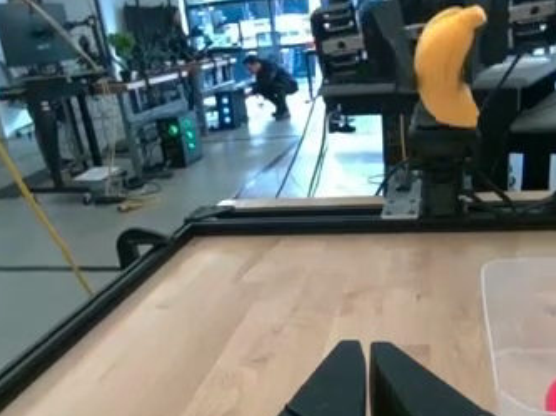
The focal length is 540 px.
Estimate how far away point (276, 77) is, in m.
5.17
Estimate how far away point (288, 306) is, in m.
0.57
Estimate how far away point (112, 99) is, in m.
4.58
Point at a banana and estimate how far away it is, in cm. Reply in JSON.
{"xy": [446, 35], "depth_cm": 32.0}
